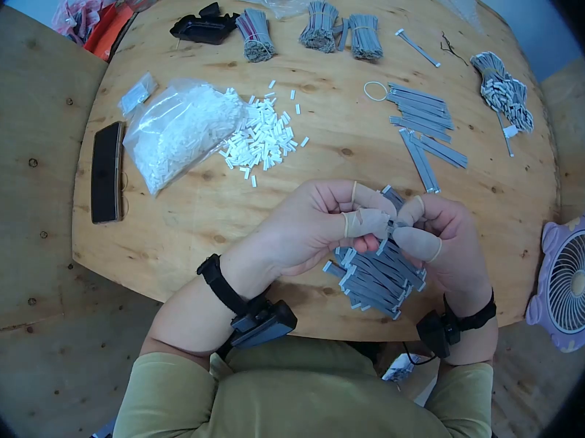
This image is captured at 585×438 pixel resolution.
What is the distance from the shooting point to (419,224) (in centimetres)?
18.8

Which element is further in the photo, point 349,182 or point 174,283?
point 174,283

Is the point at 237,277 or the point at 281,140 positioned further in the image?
the point at 281,140

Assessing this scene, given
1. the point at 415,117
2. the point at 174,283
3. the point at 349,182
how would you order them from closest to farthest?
the point at 349,182 < the point at 415,117 < the point at 174,283

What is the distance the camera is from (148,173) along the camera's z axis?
231 millimetres

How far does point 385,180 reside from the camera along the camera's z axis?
0.251 metres

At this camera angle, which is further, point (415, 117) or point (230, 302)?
point (415, 117)

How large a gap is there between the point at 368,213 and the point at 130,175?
1.061ft

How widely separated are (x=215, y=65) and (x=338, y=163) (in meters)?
0.230

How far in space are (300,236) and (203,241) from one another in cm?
15.1

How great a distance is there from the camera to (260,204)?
26.0 centimetres

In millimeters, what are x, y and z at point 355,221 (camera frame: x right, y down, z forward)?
(49, 2, 171)

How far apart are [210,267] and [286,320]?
0.284 ft

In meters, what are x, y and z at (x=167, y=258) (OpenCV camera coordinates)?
(-0.170, 0.055, 0.270)

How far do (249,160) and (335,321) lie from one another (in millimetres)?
224

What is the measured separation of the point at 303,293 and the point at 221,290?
0.104 metres

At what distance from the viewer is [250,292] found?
0.669 ft

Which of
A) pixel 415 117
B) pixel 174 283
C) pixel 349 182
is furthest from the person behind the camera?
pixel 174 283

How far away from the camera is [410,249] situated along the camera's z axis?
157 mm

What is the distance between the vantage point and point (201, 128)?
22.3 cm

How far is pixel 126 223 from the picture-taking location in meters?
0.272

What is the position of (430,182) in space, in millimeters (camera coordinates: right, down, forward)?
(178, -45, 245)

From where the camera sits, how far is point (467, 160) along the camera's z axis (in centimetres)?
24.2
